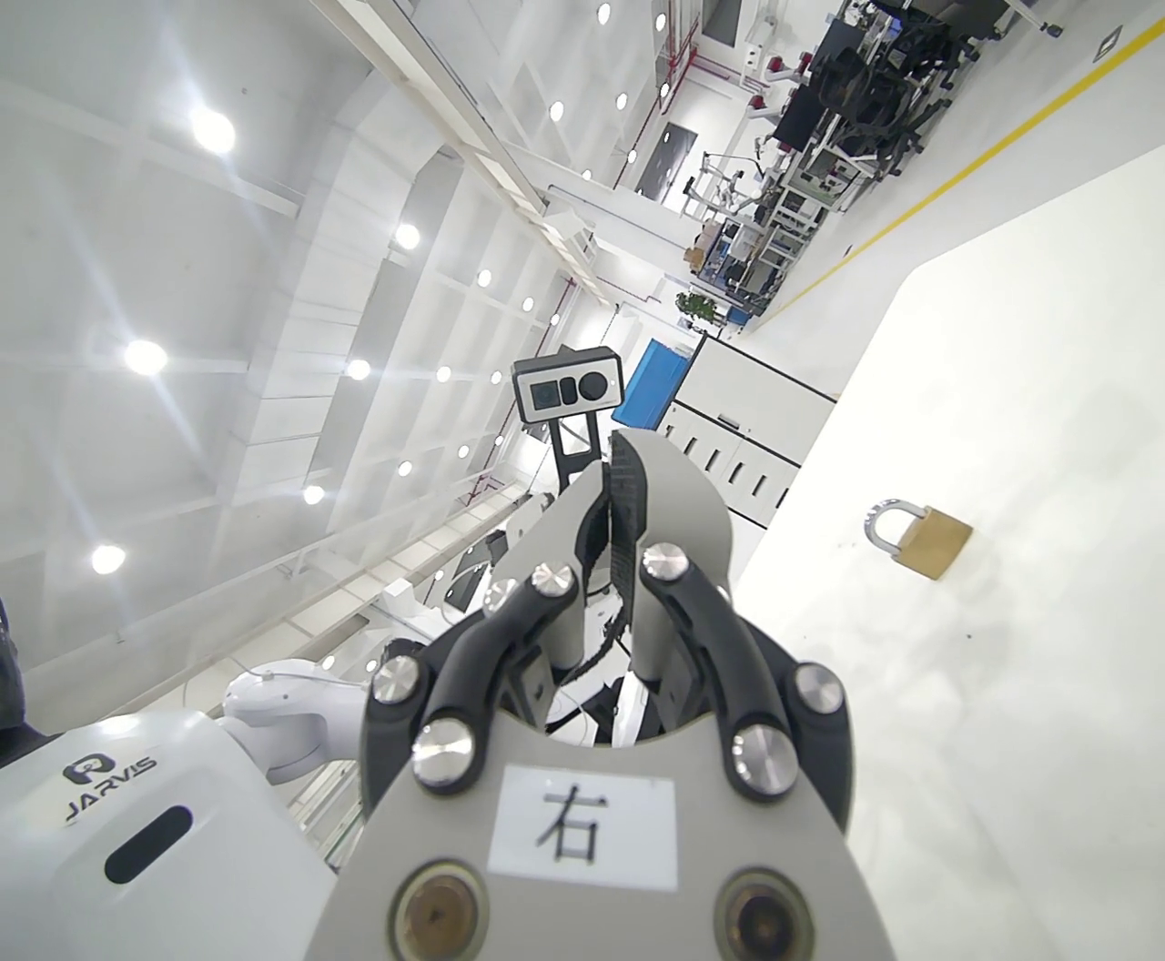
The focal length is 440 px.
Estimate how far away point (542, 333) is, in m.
6.964
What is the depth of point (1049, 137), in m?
1.650
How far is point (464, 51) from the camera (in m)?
3.512
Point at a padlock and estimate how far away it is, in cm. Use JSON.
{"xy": [932, 541], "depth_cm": 29.0}
